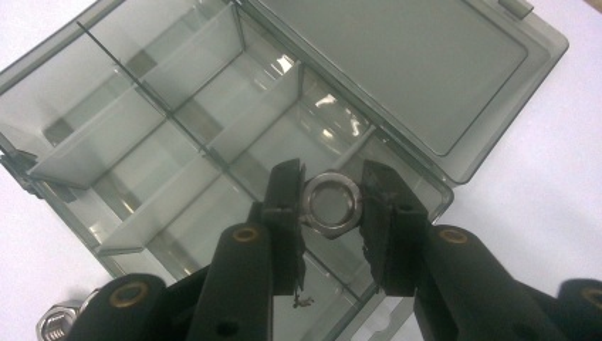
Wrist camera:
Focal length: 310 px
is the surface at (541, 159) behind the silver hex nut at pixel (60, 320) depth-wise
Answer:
Yep.
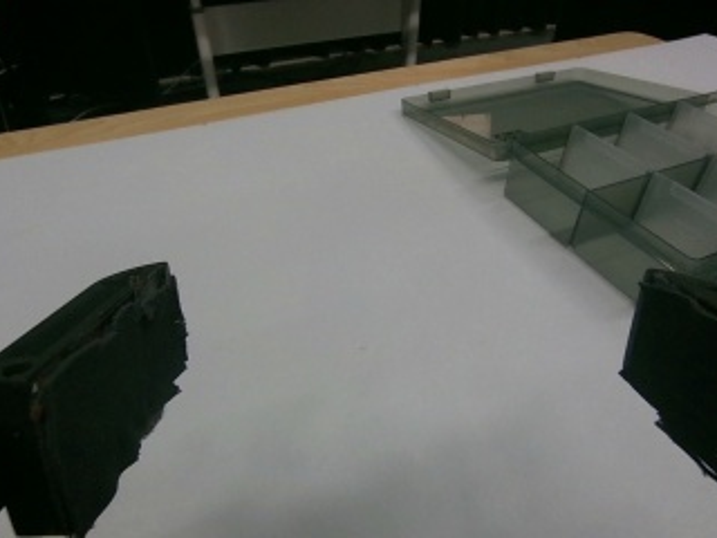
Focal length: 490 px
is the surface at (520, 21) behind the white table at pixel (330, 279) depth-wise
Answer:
Yep.
